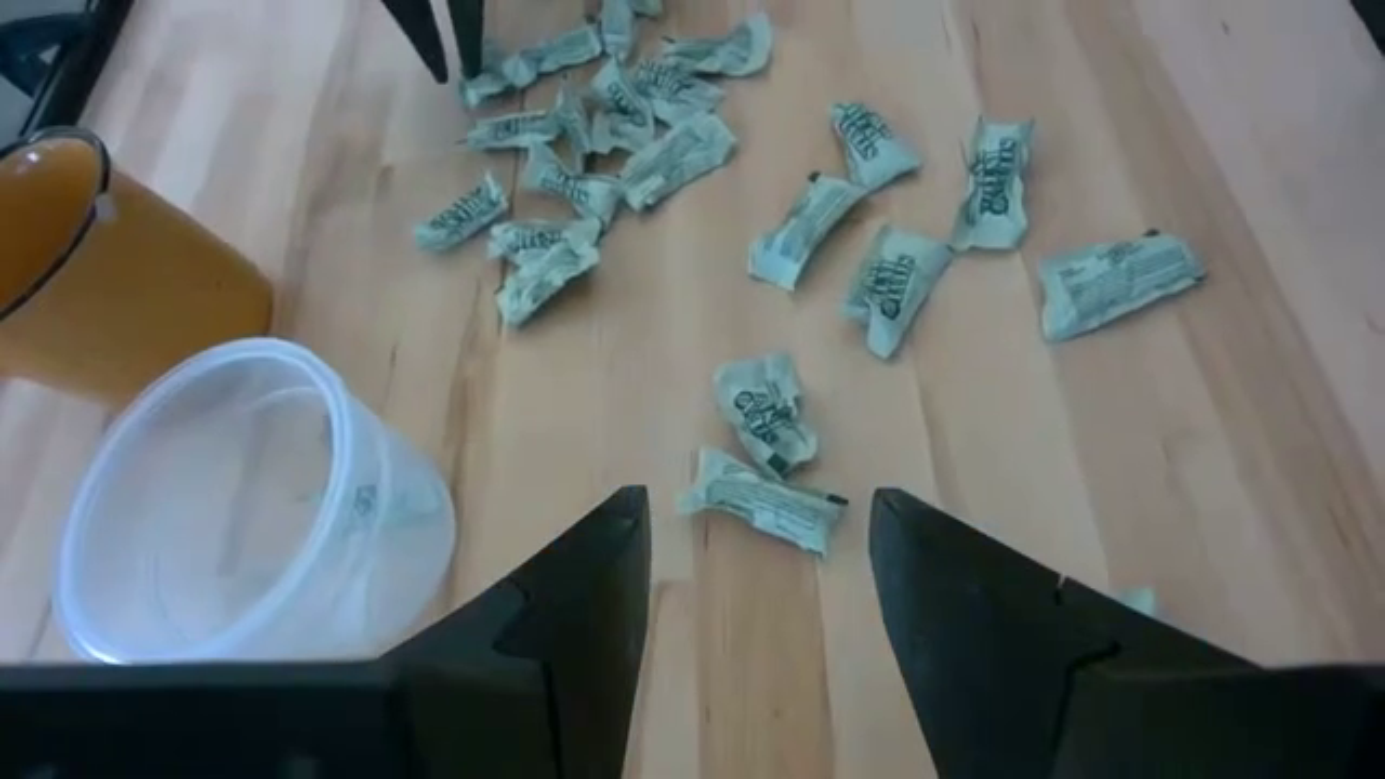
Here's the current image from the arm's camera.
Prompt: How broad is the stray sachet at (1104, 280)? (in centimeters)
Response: 2.6

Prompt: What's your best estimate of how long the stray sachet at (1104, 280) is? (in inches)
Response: 2.1

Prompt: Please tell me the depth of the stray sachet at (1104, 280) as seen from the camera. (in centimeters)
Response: 24.6

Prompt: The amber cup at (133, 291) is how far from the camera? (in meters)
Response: 0.294

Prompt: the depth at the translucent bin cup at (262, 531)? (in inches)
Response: 12.1

